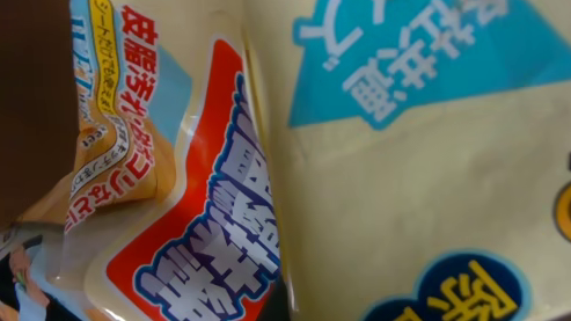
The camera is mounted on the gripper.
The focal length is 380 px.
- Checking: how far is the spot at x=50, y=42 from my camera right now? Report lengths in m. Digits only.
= 0.328
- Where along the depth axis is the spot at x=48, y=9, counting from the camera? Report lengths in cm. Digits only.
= 32.7
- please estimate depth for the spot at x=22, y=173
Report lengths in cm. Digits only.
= 33.3
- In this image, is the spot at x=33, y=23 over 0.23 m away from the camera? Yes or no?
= yes
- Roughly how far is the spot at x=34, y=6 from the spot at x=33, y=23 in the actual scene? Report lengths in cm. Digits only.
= 1.5
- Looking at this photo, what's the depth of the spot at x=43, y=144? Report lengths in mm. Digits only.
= 331
